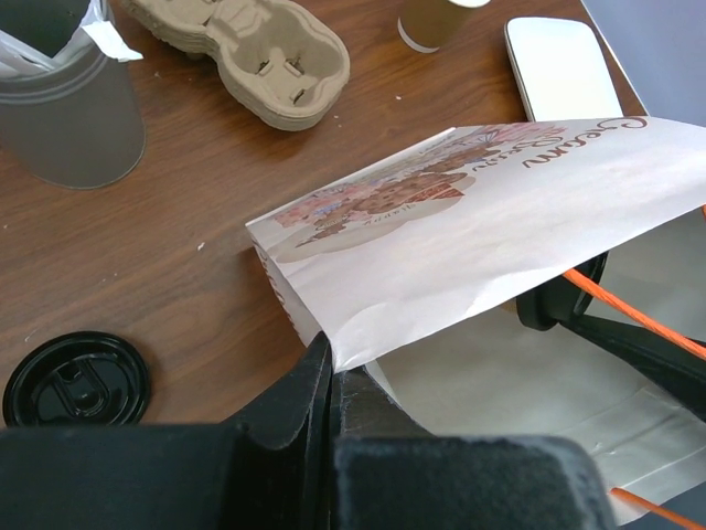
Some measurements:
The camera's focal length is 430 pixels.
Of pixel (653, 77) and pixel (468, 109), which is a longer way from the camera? Pixel (653, 77).
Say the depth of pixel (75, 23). 292 millimeters.
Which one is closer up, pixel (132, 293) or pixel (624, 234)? Pixel (624, 234).
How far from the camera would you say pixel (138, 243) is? 374 millimeters.
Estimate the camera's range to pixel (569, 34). 561 millimeters.
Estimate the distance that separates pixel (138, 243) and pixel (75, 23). 168 millimeters.
